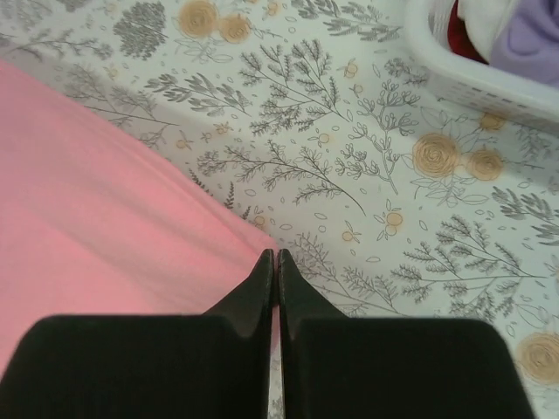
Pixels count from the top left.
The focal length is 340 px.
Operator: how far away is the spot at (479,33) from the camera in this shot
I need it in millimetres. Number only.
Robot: 254
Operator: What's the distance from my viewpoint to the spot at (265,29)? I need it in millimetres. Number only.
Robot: 326
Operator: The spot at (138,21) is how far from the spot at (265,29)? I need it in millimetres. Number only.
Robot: 133
